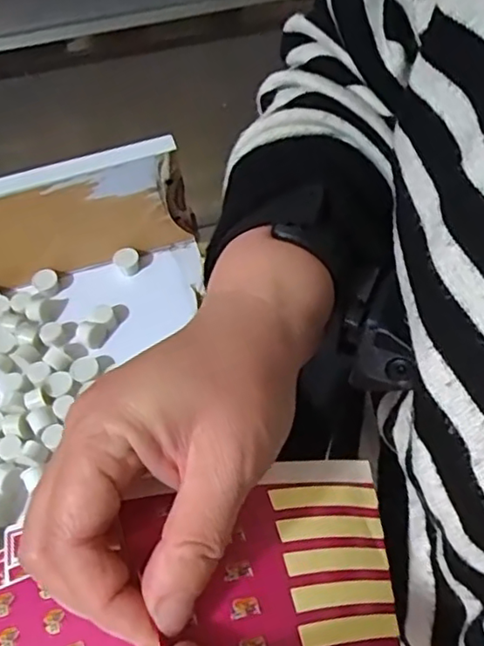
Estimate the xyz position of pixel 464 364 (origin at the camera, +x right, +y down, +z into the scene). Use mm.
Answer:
(73, 14, 197)

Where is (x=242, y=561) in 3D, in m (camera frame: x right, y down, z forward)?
(0.000, 0.080, 0.196)

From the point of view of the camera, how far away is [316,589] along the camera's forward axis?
0.20 meters

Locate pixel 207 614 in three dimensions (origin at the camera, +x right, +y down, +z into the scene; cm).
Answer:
(-1.1, 9.2, 18.4)

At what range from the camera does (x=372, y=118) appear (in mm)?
276

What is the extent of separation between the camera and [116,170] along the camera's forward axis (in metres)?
0.37

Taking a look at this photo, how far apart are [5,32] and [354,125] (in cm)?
66.2

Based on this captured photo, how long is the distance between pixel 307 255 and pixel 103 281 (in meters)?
0.23

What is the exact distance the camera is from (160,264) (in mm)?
424

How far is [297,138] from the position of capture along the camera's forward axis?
0.900ft

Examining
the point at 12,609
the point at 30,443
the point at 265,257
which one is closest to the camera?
the point at 265,257

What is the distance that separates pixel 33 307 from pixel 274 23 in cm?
60.1

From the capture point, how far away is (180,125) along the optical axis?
3.072ft

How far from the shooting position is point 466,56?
0.659 ft

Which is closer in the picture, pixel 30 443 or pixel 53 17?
pixel 30 443

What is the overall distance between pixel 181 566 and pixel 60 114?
0.85 metres

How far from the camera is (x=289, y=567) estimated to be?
0.666 ft

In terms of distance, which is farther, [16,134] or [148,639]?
[16,134]

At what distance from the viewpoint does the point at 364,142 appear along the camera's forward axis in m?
0.27

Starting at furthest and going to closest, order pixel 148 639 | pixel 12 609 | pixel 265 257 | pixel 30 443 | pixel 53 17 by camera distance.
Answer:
pixel 53 17, pixel 30 443, pixel 12 609, pixel 265 257, pixel 148 639

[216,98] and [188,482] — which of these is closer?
[188,482]

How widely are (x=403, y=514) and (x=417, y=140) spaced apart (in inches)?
6.04

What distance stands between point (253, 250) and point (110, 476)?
0.11 m
